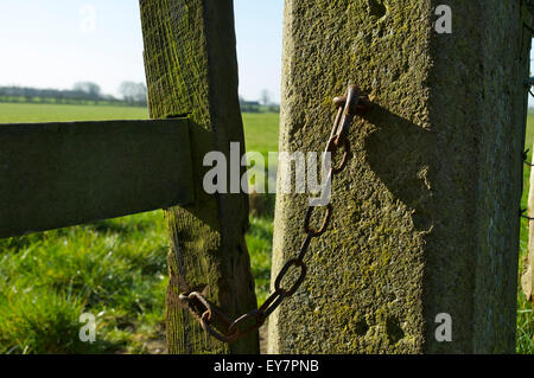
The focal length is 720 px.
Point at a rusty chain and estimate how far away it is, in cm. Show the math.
Location: (281, 294)
Edges: (224, 341), (367, 100)
Size in the image = sqrt((367 - 224)**2 + (341 - 100)**2) = 280 px
Real size ~ 33.0 cm
Distance from the camera = focal length * real size / size in the image = 720 * 33.0 / 280 = 84.9 cm
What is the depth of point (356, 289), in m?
0.905
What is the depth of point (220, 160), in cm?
89.9
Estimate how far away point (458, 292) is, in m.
0.859
